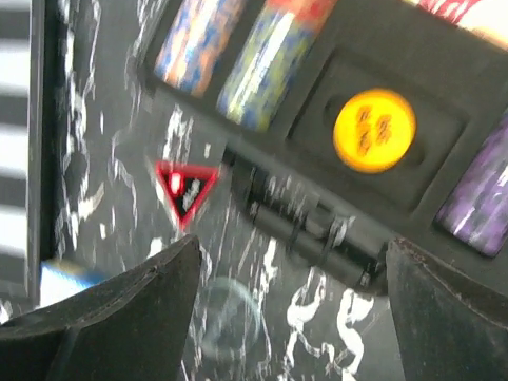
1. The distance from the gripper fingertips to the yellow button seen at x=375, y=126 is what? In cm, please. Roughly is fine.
Roughly 14 centimetres.
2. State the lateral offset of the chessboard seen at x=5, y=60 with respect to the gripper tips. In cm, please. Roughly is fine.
25 centimetres left.
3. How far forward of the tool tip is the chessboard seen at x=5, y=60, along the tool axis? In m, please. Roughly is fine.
Roughly 0.23 metres.
